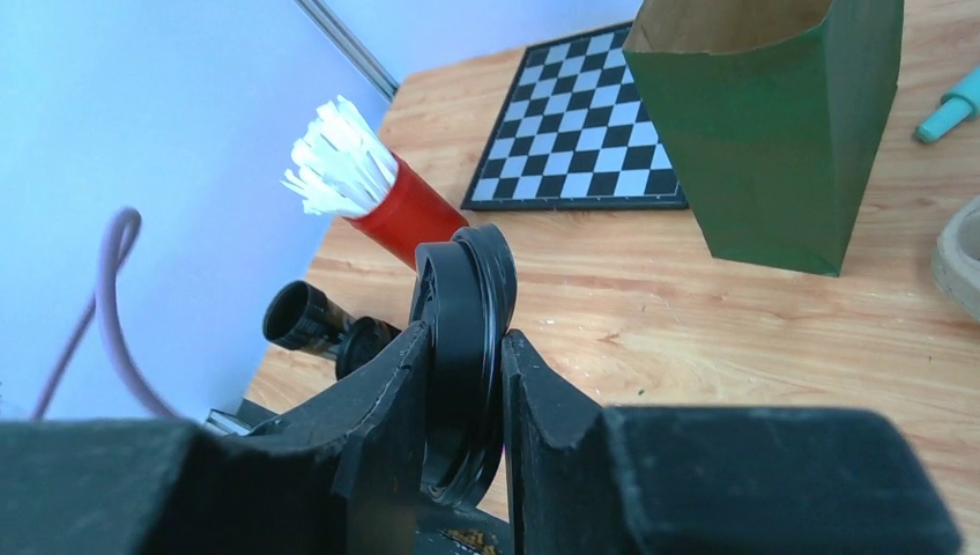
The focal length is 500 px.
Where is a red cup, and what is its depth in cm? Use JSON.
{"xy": [413, 219], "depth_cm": 62.1}
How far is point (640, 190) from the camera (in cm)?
55.9
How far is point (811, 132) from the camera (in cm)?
29.4
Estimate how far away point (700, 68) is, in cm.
28.6
